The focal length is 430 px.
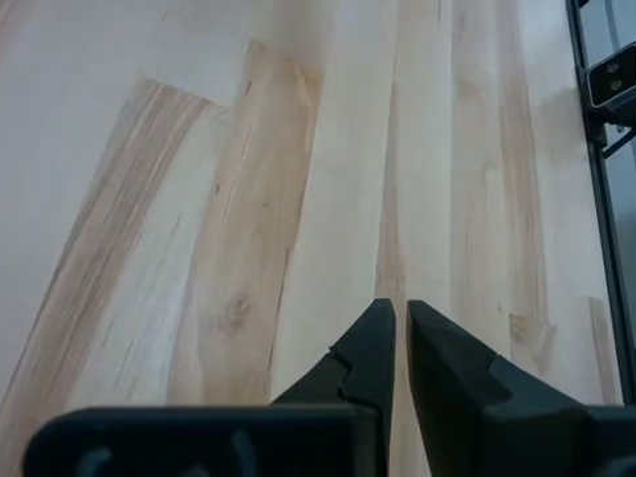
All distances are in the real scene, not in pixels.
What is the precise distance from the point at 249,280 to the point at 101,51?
0.12 meters

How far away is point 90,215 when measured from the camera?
0.17 m

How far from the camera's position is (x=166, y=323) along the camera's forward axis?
6.72 inches

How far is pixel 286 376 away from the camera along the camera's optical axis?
0.18 m

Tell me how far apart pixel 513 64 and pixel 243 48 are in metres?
0.22

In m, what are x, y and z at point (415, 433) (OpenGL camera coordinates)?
(0.046, -0.092, -0.196)

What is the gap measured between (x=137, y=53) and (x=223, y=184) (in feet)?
0.23

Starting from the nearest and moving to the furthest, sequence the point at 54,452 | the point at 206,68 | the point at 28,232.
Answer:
the point at 54,452 < the point at 28,232 < the point at 206,68

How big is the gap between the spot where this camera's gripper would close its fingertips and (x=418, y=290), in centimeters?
11.8

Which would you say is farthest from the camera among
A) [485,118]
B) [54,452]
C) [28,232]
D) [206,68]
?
[485,118]

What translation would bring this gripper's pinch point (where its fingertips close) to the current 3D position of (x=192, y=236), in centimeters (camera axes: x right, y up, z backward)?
(-7.3, 2.1, -7.8)

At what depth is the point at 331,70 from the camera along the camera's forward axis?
246mm

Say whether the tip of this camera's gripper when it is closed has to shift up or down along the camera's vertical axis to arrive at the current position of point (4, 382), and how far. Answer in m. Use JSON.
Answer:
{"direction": "down", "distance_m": 0.026}

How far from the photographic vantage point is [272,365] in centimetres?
18.1

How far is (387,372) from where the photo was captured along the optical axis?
68 mm

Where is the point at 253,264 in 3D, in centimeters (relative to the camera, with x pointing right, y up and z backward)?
(-2.7, -1.1, -19.2)

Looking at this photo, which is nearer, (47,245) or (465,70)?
(47,245)

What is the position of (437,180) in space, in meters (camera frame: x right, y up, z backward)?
(0.072, 0.035, -0.252)

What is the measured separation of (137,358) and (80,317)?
0.02 m

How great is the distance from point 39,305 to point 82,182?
4.9 centimetres

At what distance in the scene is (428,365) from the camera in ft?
0.26

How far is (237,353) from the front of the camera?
0.582 ft

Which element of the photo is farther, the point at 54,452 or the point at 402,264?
the point at 402,264

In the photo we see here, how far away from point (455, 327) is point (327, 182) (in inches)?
5.71

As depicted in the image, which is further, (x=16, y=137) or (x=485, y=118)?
(x=485, y=118)

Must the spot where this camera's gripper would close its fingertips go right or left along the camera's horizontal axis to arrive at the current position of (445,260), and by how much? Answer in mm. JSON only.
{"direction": "right", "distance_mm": 51}

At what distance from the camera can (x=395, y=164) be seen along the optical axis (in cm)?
24.3
